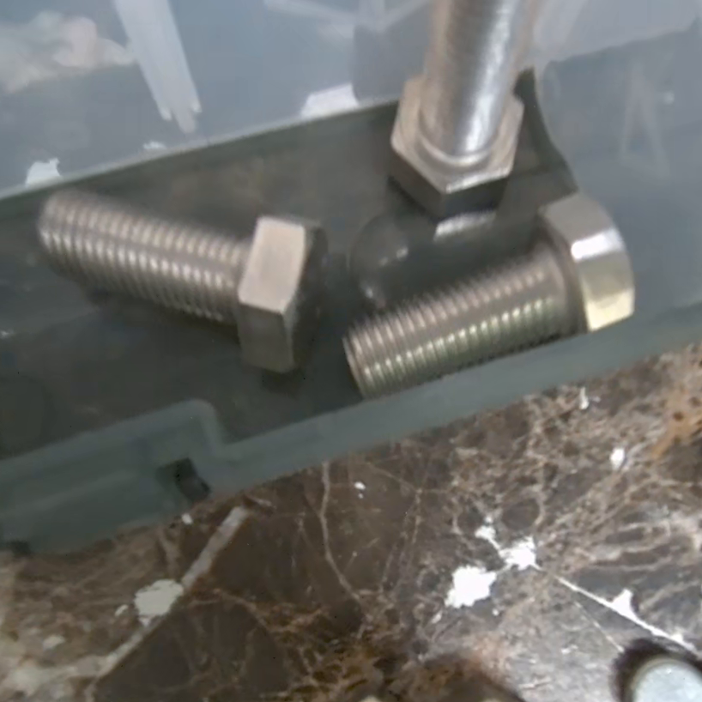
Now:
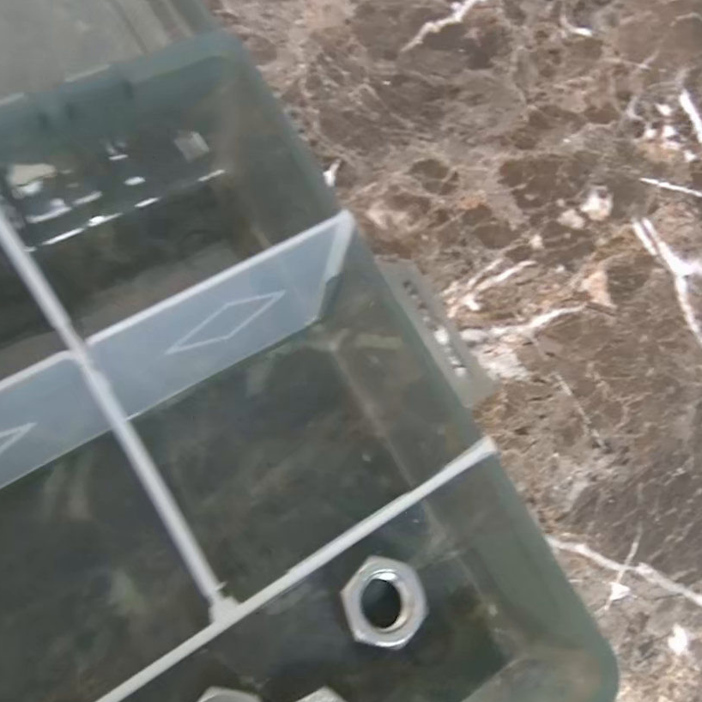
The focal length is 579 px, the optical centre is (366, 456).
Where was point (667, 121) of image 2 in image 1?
out of view
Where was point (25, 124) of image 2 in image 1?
out of view
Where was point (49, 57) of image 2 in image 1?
out of view
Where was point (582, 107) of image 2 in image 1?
out of view
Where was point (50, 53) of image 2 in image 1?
out of view
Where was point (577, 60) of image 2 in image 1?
out of view
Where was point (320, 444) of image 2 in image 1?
out of view
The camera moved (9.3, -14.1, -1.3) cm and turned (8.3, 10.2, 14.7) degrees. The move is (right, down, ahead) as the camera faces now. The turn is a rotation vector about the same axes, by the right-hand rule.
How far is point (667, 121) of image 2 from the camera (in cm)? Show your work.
In image 1: out of view, so can't triangulate
Depth ≈ 25.5 cm
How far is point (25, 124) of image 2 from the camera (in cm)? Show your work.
In image 1: out of view, so can't triangulate
Depth ≈ 14.8 cm
